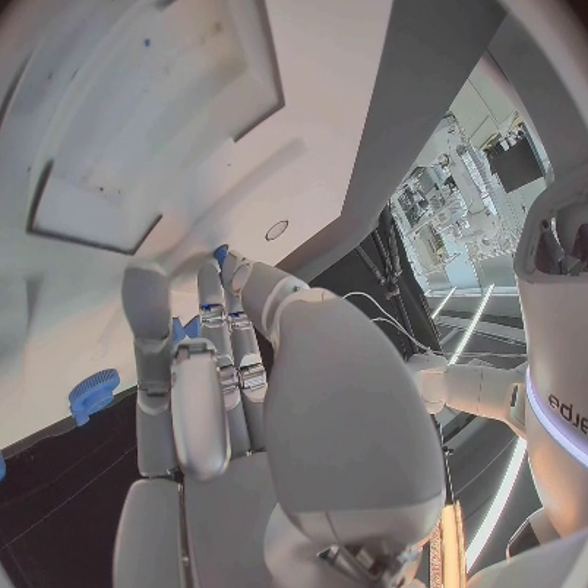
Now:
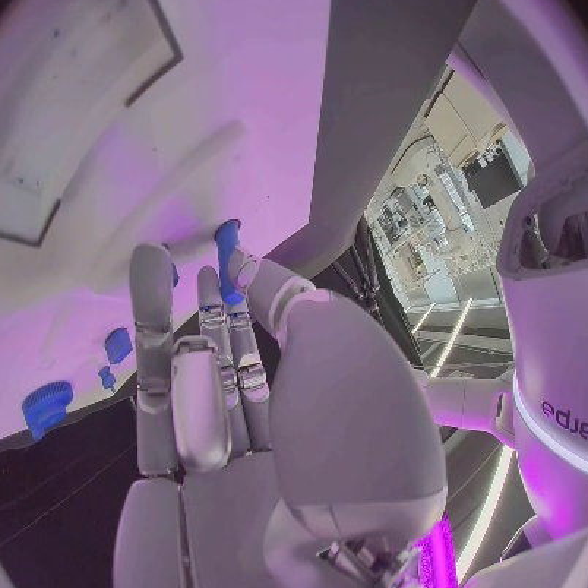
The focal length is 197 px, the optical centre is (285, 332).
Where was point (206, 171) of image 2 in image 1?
[271, 182]
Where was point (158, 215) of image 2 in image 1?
[227, 219]
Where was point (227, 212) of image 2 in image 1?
[280, 214]
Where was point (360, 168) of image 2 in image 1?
[390, 166]
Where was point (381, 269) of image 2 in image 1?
[402, 253]
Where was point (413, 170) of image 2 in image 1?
[434, 149]
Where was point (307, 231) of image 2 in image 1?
[339, 222]
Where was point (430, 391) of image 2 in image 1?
[449, 378]
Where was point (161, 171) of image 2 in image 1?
[237, 184]
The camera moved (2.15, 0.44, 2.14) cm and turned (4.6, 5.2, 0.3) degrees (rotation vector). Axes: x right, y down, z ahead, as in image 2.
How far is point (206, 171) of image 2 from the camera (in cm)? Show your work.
Match in image 1: (271, 182)
Lens distortion: too large to triangulate
Depth ≈ 8.1 cm
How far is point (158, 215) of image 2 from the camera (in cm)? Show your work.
Match in image 1: (227, 219)
Lens distortion: too large to triangulate
Depth ≈ 8.1 cm
